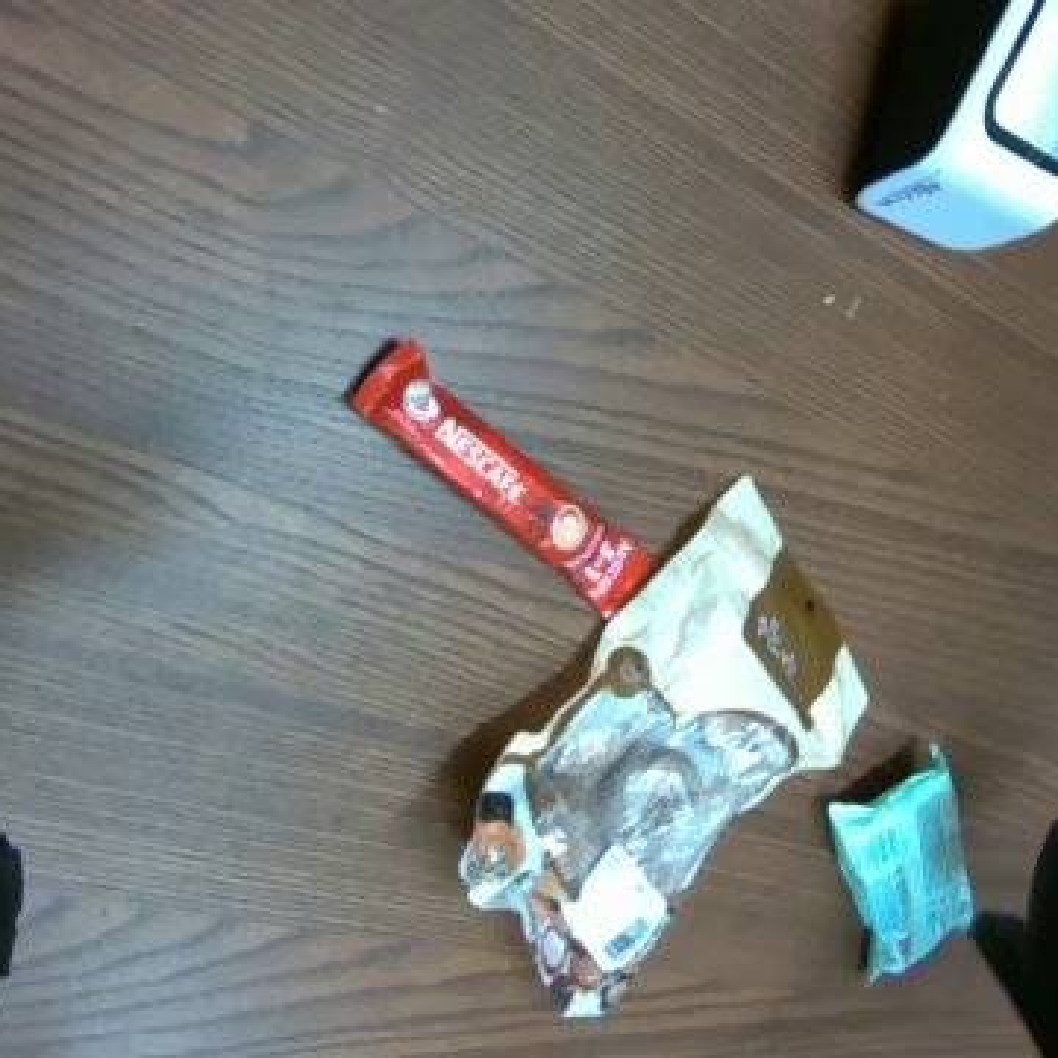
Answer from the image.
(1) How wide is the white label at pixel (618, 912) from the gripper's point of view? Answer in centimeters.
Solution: Around 3.9 centimeters, I'd say.
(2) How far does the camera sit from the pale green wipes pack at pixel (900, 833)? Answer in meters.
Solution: The camera is 0.506 meters from the pale green wipes pack at pixel (900, 833).
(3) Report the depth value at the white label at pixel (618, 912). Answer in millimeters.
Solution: 417 millimeters or so.
